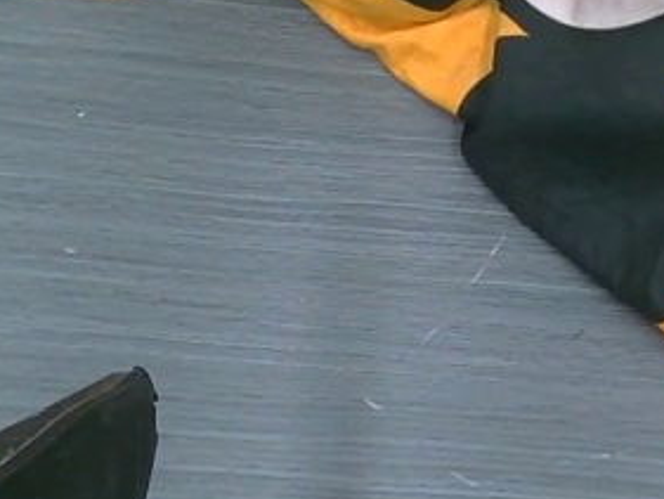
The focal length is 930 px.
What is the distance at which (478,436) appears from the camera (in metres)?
0.37

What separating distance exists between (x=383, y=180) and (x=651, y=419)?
15.5 centimetres

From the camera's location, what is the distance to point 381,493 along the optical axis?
0.37 meters

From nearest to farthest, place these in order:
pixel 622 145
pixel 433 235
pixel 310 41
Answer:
1. pixel 622 145
2. pixel 433 235
3. pixel 310 41

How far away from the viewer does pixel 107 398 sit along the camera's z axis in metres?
0.13

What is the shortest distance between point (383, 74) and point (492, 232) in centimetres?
9.1

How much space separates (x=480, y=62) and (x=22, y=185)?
20.5 centimetres

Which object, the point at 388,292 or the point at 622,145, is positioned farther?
the point at 388,292

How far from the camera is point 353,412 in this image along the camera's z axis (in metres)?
0.38

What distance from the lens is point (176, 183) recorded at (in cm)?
41.6

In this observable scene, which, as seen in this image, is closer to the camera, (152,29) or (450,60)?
(450,60)

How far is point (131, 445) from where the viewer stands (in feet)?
0.47

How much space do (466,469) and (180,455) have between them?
11.5 cm

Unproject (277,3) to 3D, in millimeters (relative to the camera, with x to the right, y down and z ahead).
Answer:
(-25, -116, 446)

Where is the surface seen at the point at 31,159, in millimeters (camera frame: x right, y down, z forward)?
(-129, -39, 421)

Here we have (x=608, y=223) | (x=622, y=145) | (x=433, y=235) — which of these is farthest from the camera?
(x=433, y=235)

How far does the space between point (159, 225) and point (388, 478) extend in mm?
146

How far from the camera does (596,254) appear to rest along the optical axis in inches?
14.99

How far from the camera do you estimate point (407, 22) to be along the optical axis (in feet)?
1.33

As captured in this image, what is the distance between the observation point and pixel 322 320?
0.39 meters

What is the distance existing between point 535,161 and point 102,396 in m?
0.28

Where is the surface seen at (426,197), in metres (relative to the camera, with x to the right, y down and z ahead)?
(0.043, -0.023, 0.411)
